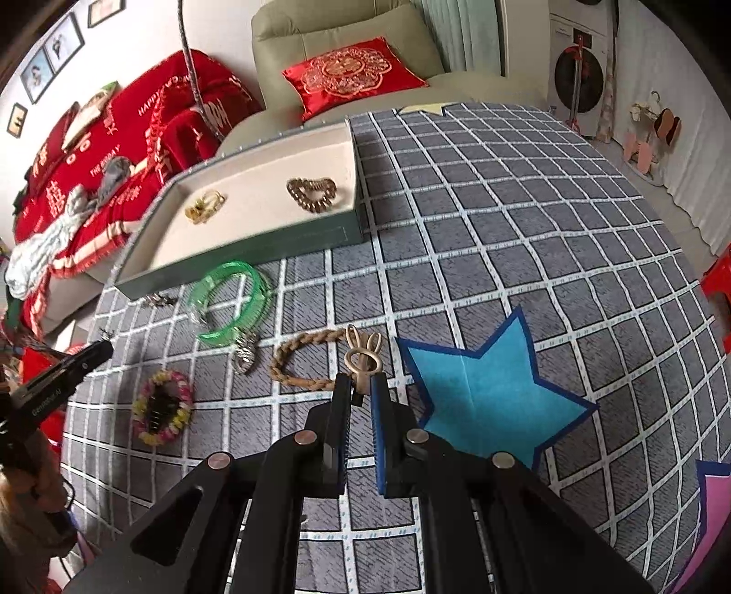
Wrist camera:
- I need to know which of the beige rabbit-eared clip at (363, 359) and the box at (256, 249) is farther from the camera.
= box
- I need to know which of the spot at pixel (343, 340) and the blue felt star at (494, 393) is farther from the camera.
= spot at pixel (343, 340)
- I need to know which of the spot at pixel (124, 390) and the spot at pixel (377, 342) is farther from the camera.
= spot at pixel (124, 390)
- I need to know which of the spot at pixel (219, 168) and the spot at pixel (206, 306) is farther from the camera.
= spot at pixel (219, 168)
- I need to know which of the spot at pixel (463, 148) and the spot at pixel (429, 325) is farther from the camera.
= spot at pixel (463, 148)
- Find the distance between the box at (256, 249) and the beige rabbit-eared clip at (363, 359). (Unit: centimetres) Digits only.
= 13.7
